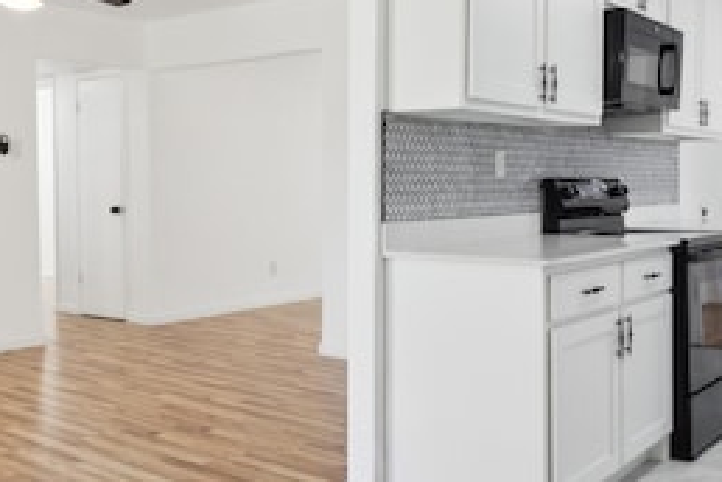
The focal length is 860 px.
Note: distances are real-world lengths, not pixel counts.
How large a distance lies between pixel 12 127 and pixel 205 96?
66.5 inches

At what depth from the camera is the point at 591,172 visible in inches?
179

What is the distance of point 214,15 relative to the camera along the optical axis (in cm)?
650

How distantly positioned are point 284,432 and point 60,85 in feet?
15.5

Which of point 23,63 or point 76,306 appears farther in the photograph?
point 76,306

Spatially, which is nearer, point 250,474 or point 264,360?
point 250,474

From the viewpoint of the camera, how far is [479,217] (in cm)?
354

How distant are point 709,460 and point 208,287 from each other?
4722 millimetres

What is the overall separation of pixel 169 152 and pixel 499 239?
4.12m

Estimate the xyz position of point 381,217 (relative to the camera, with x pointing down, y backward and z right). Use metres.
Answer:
(-0.09, -2.99, 0.08)

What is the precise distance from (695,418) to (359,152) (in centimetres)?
176

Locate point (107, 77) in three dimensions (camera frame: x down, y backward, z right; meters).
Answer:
(-1.37, -7.08, -2.08)

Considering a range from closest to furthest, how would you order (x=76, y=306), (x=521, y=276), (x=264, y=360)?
(x=521, y=276), (x=264, y=360), (x=76, y=306)

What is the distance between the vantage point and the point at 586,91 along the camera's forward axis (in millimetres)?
3550

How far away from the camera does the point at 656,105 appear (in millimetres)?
3972

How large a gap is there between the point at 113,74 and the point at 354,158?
4576mm

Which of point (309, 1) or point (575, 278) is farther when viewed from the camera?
point (309, 1)

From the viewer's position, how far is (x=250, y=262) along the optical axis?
7717 mm

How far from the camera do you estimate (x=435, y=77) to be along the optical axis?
112 inches

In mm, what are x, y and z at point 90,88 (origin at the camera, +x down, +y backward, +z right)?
(-1299, -7234, -2263)

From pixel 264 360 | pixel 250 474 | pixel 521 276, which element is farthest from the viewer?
pixel 264 360

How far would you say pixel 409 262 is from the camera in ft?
9.59

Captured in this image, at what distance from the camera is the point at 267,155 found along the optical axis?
25.7ft
